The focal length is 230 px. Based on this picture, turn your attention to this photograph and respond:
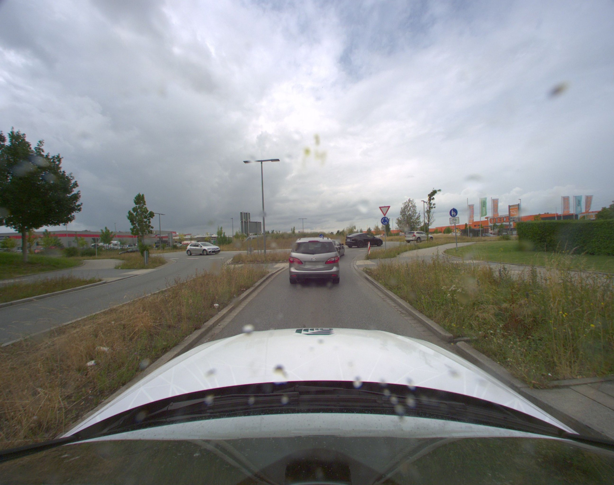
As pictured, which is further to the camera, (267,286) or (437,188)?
(437,188)

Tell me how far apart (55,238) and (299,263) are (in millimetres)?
94527

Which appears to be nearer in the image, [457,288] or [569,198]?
[457,288]

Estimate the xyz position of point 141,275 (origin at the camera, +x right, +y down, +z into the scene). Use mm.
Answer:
(-9148, 1825, 12403)

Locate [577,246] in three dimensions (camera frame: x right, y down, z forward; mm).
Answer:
(12035, 254, 10386)

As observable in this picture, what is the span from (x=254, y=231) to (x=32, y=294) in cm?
1146

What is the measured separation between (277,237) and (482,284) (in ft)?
102

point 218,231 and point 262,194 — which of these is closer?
point 262,194

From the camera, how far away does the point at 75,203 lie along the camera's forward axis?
16.1m

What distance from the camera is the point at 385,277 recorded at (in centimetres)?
692

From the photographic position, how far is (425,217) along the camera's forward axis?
83.4ft

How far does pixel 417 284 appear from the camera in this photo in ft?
17.4

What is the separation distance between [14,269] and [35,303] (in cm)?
1093

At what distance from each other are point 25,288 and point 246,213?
11.2m

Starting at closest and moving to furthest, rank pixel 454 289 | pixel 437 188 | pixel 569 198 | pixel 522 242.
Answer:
pixel 454 289
pixel 522 242
pixel 437 188
pixel 569 198

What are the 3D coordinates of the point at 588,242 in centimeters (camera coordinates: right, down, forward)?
(1196, 5, 991)

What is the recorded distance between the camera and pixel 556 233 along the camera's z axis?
36.9ft

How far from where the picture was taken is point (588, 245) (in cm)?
994

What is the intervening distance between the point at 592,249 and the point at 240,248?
91.7ft

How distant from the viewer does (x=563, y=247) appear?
11.1 m

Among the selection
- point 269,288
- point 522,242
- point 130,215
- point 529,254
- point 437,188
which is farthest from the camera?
point 437,188

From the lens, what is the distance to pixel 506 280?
5.01 metres

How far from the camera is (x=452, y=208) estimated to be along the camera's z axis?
15.6 m
